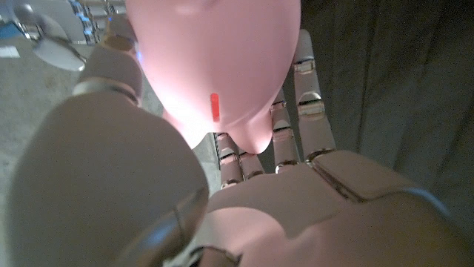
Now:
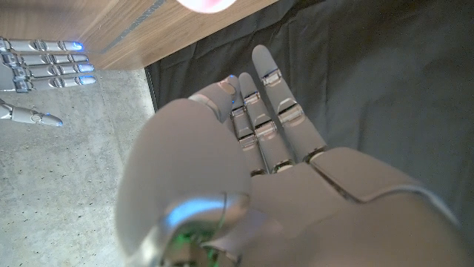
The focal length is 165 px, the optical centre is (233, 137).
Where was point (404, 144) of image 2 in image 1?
out of view
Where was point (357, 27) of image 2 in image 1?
out of view
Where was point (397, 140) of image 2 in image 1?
out of view
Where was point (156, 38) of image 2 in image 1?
out of view
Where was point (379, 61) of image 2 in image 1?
out of view
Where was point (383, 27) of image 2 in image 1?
out of view
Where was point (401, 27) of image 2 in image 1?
out of view
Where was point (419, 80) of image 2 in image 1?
out of view
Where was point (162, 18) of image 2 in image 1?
out of view
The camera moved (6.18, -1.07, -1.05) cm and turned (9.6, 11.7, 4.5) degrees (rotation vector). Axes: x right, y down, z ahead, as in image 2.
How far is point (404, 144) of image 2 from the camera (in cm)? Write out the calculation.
Same point in image 1: out of view, so can't triangulate
Estimated depth: about 43.2 cm
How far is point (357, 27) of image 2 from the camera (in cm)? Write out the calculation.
Same point in image 1: out of view, so can't triangulate
Estimated depth: about 41.8 cm
